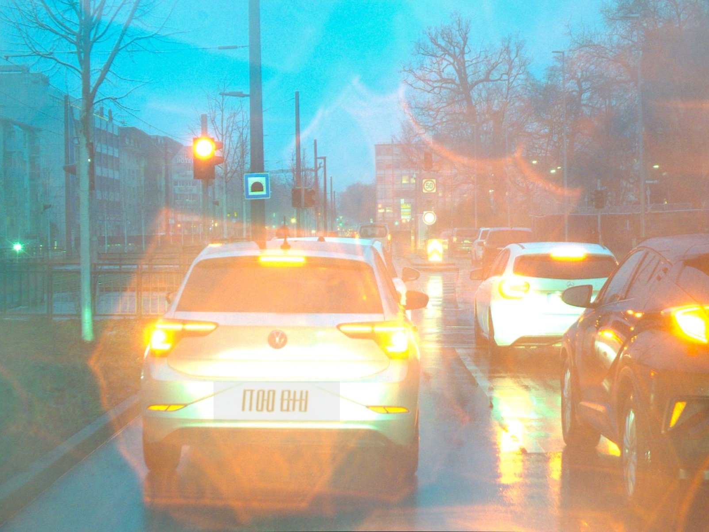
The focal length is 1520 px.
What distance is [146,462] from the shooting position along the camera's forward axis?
8864 mm

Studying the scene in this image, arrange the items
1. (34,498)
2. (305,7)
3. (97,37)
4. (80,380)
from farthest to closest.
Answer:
(305,7)
(97,37)
(80,380)
(34,498)

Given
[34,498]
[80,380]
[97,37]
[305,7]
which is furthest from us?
[305,7]

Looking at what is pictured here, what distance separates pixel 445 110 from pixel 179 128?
3512cm

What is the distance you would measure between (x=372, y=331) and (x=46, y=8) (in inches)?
405

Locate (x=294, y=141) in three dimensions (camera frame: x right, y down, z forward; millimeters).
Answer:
(-1414, -2890, 35549)

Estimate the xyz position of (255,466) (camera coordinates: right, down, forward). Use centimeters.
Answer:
(-57, 115, 879)

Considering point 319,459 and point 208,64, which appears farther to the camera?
point 208,64

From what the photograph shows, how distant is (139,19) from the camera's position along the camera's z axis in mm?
18540

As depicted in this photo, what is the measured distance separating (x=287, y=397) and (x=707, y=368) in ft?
8.30

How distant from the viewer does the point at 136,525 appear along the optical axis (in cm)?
875

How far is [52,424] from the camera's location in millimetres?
10671

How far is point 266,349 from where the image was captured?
8.87m

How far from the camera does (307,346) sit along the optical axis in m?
8.86

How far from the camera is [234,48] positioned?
35078 millimetres

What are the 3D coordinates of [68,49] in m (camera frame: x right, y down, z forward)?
(-3.41, -2.56, 18.14)

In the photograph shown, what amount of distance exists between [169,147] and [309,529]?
27.1 metres

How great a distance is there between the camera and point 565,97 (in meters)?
17.3

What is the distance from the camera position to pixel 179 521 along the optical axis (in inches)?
341

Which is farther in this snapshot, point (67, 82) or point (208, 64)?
point (208, 64)

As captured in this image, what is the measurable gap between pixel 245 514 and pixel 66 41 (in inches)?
411

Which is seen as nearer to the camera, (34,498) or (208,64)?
(34,498)

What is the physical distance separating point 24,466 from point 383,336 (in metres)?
2.23
